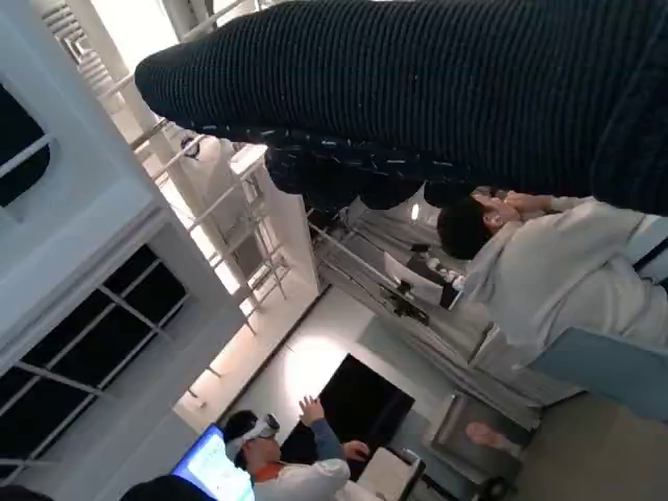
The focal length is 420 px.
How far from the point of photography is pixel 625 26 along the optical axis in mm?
61

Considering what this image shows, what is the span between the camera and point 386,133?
0.251ft

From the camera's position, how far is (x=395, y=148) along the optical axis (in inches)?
3.06

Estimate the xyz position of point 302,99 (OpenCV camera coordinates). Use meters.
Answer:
(-0.006, -0.029, 0.080)

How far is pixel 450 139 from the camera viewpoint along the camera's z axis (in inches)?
2.89

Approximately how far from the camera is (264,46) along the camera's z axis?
82mm

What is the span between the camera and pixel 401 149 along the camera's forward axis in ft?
0.254

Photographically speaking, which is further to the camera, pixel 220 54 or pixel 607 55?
pixel 220 54

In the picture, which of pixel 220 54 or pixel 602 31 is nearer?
pixel 602 31

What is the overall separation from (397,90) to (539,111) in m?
0.024

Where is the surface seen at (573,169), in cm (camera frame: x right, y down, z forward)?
(3.9, -1.3, 6.8)

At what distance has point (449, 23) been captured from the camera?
0.072m

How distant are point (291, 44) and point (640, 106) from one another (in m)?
0.059

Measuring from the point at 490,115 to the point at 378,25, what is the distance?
26 mm

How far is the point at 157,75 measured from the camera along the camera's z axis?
0.093 m

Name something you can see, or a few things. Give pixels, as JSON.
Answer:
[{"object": "person", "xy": [553, 276]}]

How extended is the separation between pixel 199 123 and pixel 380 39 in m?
0.043
